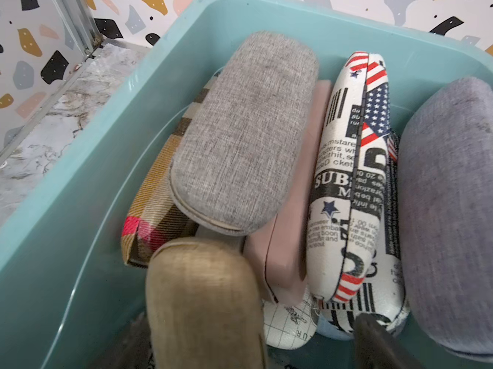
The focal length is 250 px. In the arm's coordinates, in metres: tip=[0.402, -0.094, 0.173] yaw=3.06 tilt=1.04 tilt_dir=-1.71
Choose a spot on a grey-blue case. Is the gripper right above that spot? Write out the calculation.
Grey-blue case: pixel (476, 217)
Where the gripper would land: (247, 331)
Offset right in the image ≈ 0.100 m
Offset up in the image ≈ 0.040 m
Image right, in the arm's axes = (cos(yaw), sin(yaw)) = (cos(3.06), sin(3.06)) = (-0.997, 0.082)
Image up, in the arm's axes = (-sin(yaw), cos(yaw)) = (-0.082, -0.997)
Move = offset right · image right + offset up · image up = 0.100 · (-0.997, 0.082) + 0.040 · (-0.082, -0.997) = (-0.103, -0.032) m
New position = tip + move = (0.402, -0.094) + (-0.103, -0.032) = (0.299, -0.126) m
Length of the move = √((-0.103)² + (-0.032)²) = 0.108 m
Lined up (within 0.02 m)? 0.108 ≥ 0.02, so no
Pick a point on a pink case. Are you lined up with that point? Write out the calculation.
Pink case: pixel (286, 233)
Where the gripper would land: (247, 331)
Offset right in the image ≈ 0.022 m
Offset up in the image ≈ 0.044 m
Image right, in the arm's axes = (cos(yaw), sin(yaw)) = (cos(3.06), sin(3.06)) = (-0.997, 0.082)
Image up, in the arm's axes = (-sin(yaw), cos(yaw)) = (-0.082, -0.997)
Move = offset right · image right + offset up · image up = 0.022 · (-0.997, 0.082) + 0.044 · (-0.082, -0.997) = (-0.026, -0.042) m
New position = tip + move = (0.402, -0.094) + (-0.026, -0.042) = (0.376, -0.136) m
Length of the move = √((-0.026)² + (-0.042)²) = 0.049 m
Lined up (within 0.02 m)? 0.049 ≥ 0.02, so no
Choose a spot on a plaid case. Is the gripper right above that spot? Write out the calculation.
Plaid case: pixel (152, 203)
Where the gripper would land: (247, 331)
Offset right in the image ≈ -0.052 m
Offset up in the image ≈ 0.058 m
Image right, in the arm's axes = (cos(yaw), sin(yaw)) = (cos(3.06), sin(3.06)) = (-0.997, 0.082)
Image up, in the arm's axes = (-sin(yaw), cos(yaw)) = (-0.082, -0.997)
Move = offset right · image right + offset up · image up = -0.052 · (-0.997, 0.082) + 0.058 · (-0.082, -0.997) = (0.047, -0.062) m
New position = tip + move = (0.402, -0.094) + (0.047, -0.062) = (0.449, -0.156) m
Length of the move = √(0.047² + (-0.062)²) = 0.078 m
Lined up (within 0.02 m)? 0.078 ≥ 0.02, so no
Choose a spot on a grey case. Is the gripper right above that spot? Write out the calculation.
Grey case: pixel (245, 129)
Where the gripper would land: (247, 331)
Offset right in the image ≈ -0.004 m
Offset up in the image ≈ 0.083 m
Image right, in the arm's axes = (cos(yaw), sin(yaw)) = (cos(3.06), sin(3.06)) = (-0.997, 0.082)
Image up, in the arm's axes = (-sin(yaw), cos(yaw)) = (-0.082, -0.997)
Move = offset right · image right + offset up · image up = -0.004 · (-0.997, 0.082) + 0.083 · (-0.082, -0.997) = (-0.003, -0.083) m
New position = tip + move = (0.402, -0.094) + (-0.003, -0.083) = (0.399, -0.177) m
Length of the move = √((-0.003)² + (-0.083)²) = 0.083 m
Lined up (within 0.02 m)? 0.083 ≥ 0.02, so no
